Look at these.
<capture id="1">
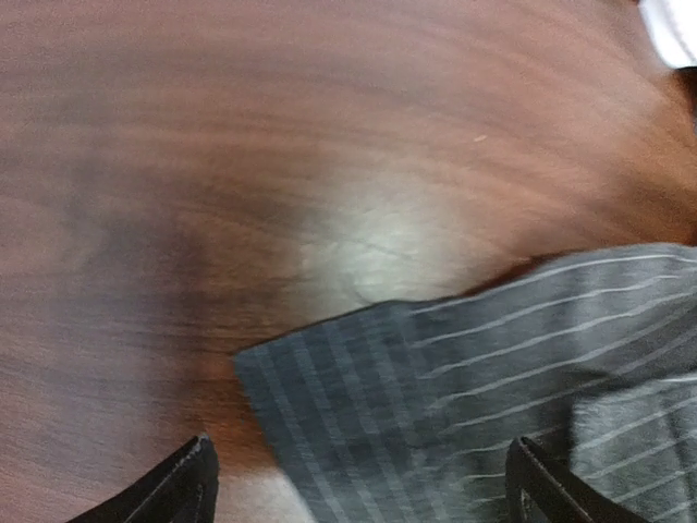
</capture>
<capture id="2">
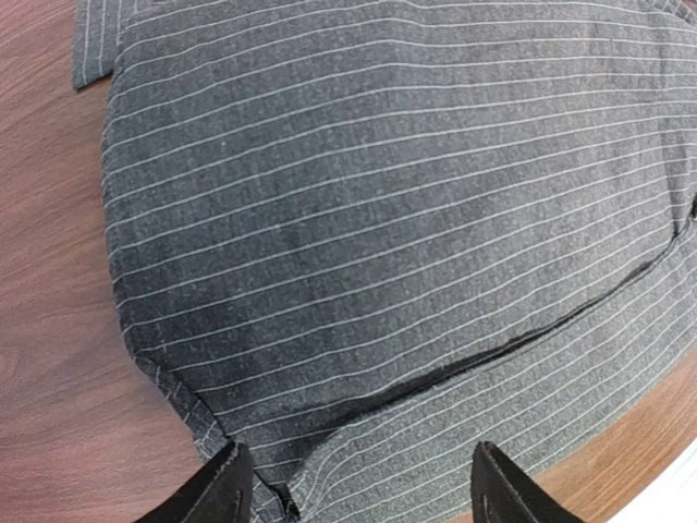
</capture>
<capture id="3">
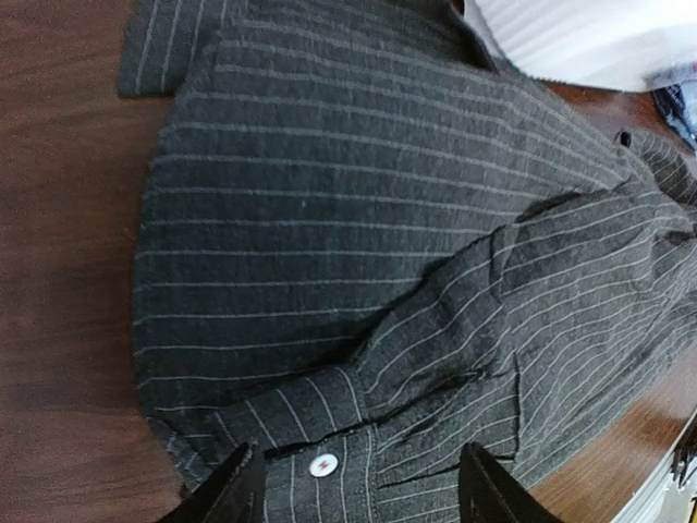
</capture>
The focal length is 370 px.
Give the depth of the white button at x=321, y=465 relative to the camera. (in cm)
Roughly 13.6 centimetres.
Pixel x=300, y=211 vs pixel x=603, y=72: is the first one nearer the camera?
yep
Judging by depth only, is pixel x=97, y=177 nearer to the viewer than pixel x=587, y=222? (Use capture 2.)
yep
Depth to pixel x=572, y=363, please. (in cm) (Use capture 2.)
18.5 centimetres or so.
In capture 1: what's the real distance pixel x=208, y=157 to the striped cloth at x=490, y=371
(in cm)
They're about 11.7 centimetres apart.
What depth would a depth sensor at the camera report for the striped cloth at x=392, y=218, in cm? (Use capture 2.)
The striped cloth at x=392, y=218 sits about 16.1 centimetres away.
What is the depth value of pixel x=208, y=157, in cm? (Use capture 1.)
10.3 centimetres from the camera.
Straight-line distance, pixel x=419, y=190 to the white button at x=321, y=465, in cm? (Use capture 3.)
About 12.2 centimetres.
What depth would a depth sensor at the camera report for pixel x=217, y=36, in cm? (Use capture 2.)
Roughly 13.7 centimetres from the viewpoint.
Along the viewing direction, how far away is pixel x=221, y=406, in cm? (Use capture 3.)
That's 12.7 centimetres.
